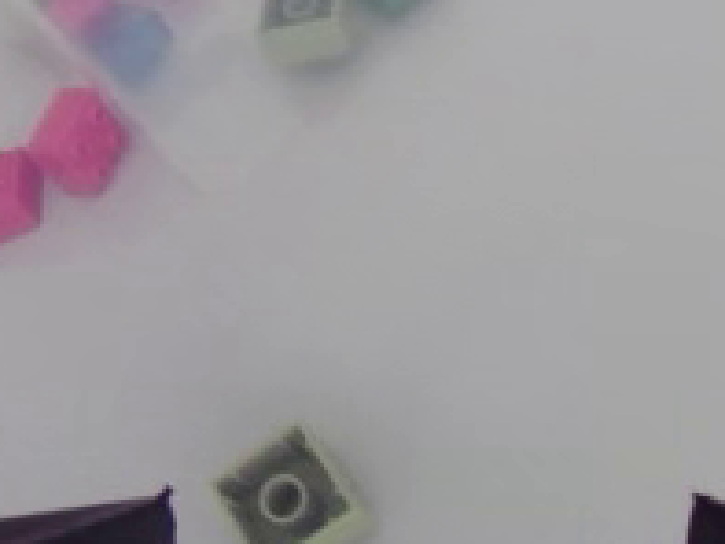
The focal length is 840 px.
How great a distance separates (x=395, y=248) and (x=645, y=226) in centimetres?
8.0

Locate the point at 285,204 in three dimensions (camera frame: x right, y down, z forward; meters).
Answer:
(-0.027, -0.024, 0.294)

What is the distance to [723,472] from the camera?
20.4cm

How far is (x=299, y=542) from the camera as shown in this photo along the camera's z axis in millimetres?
221

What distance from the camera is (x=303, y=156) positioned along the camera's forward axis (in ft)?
0.99

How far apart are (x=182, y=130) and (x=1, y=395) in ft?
0.39

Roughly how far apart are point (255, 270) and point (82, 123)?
3.74 inches

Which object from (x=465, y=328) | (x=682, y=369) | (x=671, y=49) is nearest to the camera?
(x=682, y=369)

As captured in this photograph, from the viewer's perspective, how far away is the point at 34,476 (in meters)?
0.27

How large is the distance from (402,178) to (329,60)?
0.195ft

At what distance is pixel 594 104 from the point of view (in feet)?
0.91

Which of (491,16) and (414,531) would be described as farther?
(491,16)

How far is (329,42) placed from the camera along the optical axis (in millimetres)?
301

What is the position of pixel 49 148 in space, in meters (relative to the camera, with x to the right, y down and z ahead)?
(-0.120, -0.047, 0.302)

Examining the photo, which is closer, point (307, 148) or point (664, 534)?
point (664, 534)

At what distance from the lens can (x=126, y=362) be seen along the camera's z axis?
28.1cm

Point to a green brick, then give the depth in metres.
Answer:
(292, 501), 0.230 metres

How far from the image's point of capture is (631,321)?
0.23m
